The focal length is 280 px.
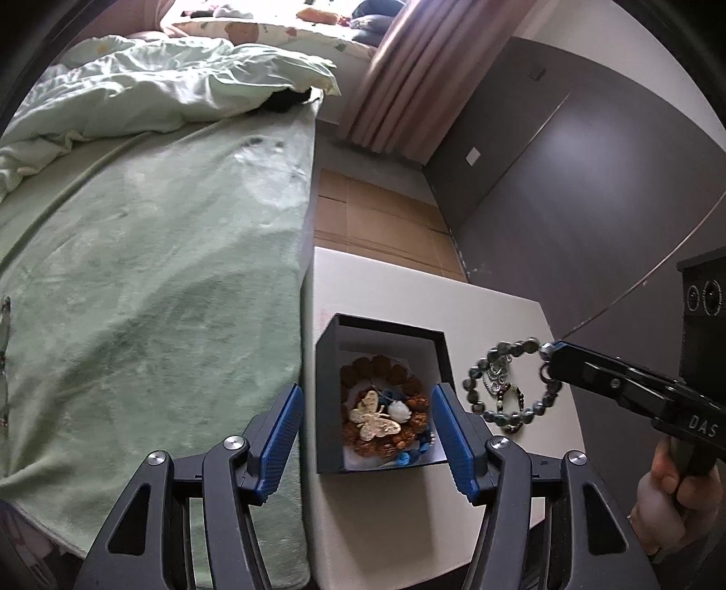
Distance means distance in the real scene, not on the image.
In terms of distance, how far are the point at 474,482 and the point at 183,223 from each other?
33.6 cm

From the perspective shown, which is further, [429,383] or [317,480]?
[429,383]

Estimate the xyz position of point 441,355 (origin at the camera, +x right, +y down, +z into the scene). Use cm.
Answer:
(6.5, 3.4, 23.3)

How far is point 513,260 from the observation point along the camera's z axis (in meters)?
0.937

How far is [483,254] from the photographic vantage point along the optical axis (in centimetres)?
109.1

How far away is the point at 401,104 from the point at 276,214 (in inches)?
52.43

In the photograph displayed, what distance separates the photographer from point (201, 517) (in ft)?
0.438

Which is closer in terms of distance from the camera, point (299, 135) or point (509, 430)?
point (509, 430)

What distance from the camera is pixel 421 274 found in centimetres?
36.4

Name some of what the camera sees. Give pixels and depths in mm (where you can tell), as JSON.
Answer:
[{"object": "white table", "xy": [389, 521], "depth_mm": 186}, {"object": "brown bead bracelet", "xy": [386, 366]}, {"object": "black jewelry box", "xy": [328, 376], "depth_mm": 194}, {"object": "grey stone bead bracelet", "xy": [512, 386]}, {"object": "green sheet", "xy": [150, 282], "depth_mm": 203}]

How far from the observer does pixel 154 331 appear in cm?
18.7

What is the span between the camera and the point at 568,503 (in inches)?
1.75

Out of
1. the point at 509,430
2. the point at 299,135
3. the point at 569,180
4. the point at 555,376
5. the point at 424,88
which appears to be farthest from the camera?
the point at 424,88

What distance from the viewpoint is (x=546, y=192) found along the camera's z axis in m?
0.788

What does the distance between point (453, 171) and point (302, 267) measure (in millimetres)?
1363

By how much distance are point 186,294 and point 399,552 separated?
0.960 feet

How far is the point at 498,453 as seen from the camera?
6.8 centimetres

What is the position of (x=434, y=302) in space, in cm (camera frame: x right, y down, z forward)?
(8.7, -1.6, 34.6)
